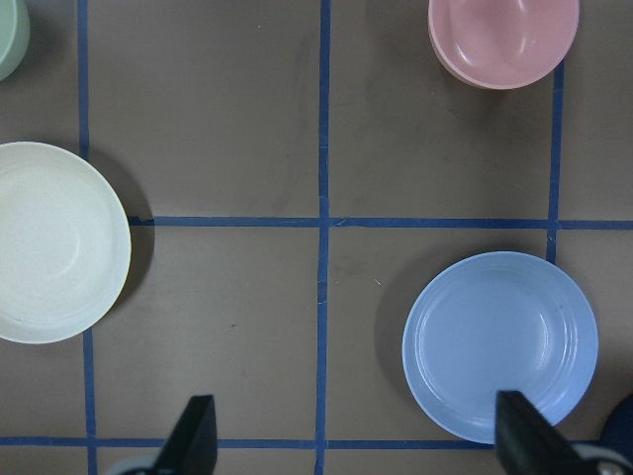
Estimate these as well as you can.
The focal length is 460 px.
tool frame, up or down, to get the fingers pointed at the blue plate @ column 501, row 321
down
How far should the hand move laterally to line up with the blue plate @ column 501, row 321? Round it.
18 cm right
